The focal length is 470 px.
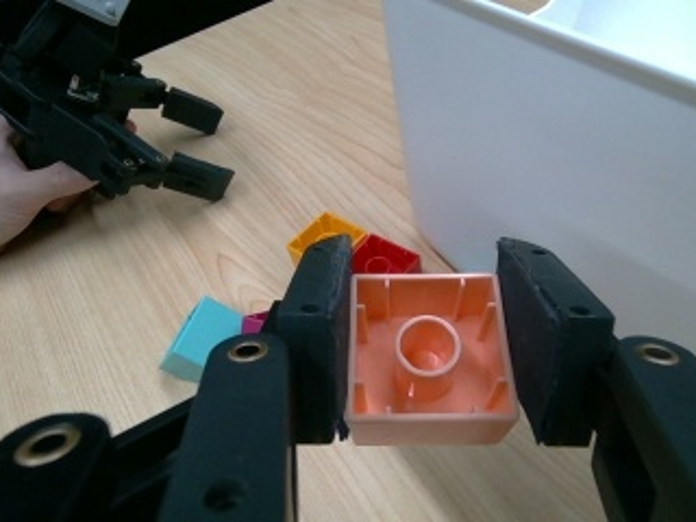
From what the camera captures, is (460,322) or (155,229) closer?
(460,322)

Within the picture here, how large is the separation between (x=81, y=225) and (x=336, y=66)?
9.55 inches

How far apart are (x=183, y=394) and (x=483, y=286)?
0.596 feet

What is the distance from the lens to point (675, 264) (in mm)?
114

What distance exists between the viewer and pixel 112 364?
255mm

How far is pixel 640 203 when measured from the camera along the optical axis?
0.371 ft

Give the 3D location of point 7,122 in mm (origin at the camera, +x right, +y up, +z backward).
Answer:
(-207, 85, -305)

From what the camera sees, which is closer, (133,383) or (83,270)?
(133,383)

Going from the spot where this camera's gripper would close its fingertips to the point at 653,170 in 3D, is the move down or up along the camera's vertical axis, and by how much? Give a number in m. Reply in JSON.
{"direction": "up", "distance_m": 0.028}

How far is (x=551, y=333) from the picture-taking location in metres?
0.073

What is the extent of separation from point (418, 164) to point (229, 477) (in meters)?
0.180

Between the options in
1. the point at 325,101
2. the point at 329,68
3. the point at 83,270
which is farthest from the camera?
the point at 329,68

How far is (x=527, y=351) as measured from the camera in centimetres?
8.3

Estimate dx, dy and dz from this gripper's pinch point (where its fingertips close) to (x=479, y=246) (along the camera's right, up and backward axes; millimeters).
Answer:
(40, 13, -92)

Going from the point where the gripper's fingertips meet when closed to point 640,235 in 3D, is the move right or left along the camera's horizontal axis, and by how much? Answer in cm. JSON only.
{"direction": "right", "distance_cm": 6.0}

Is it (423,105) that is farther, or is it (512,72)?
(423,105)

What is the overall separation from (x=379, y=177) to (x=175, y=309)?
14.9cm

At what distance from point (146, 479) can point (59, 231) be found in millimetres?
324

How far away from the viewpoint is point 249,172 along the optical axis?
34.3 centimetres

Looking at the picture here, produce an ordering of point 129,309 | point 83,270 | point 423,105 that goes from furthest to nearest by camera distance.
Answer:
point 83,270 > point 129,309 > point 423,105

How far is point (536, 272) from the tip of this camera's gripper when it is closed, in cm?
3.2

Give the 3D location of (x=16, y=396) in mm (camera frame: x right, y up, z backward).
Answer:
(-168, -69, -253)

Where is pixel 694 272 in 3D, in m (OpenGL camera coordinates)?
(0.086, -0.003, -0.110)

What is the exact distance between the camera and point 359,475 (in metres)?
0.193

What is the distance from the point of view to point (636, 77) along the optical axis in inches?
3.72

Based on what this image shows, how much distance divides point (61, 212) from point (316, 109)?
7.78 inches

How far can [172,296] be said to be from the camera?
278 mm
